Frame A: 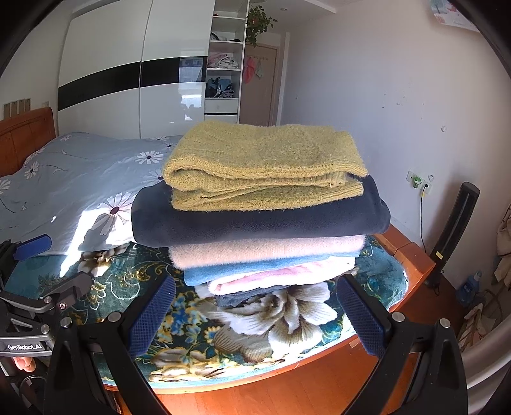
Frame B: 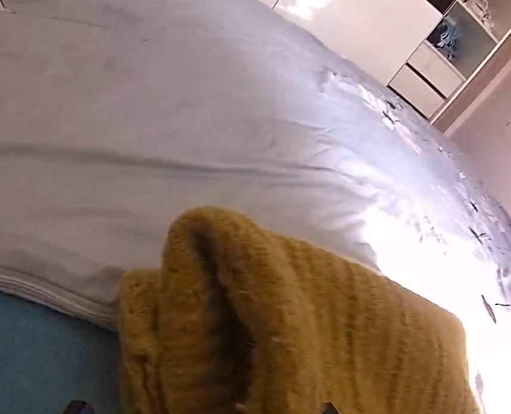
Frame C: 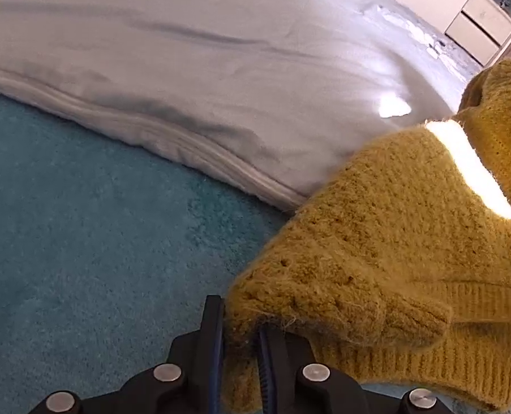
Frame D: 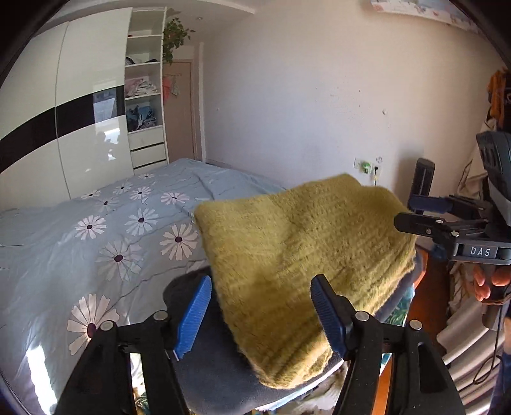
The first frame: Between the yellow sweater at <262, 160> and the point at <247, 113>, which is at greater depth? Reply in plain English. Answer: Of the two, the yellow sweater at <262, 160> and the point at <247, 113>, the farther is the point at <247, 113>.
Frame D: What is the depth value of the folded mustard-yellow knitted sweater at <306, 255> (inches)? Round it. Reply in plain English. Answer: The picture puts the folded mustard-yellow knitted sweater at <306, 255> at a depth of 7 inches.
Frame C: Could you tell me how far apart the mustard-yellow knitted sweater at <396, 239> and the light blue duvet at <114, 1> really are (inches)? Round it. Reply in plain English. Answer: Straight-line distance, the mustard-yellow knitted sweater at <396, 239> to the light blue duvet at <114, 1>: 12 inches.
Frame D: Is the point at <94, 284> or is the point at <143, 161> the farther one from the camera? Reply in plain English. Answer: Of the two, the point at <94, 284> and the point at <143, 161>, the farther is the point at <143, 161>.
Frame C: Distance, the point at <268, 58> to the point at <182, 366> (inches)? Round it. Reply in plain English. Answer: The distance separating the point at <268, 58> and the point at <182, 366> is roughly 11 inches.
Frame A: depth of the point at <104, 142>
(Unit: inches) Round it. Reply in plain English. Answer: The estimated depth of the point at <104, 142> from the camera is 47 inches.
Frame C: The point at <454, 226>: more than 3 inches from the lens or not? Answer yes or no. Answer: yes
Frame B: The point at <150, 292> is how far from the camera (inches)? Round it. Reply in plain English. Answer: From the lens, the point at <150, 292> is about 5 inches away.
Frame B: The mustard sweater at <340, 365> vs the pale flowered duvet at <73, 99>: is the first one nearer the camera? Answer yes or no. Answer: yes
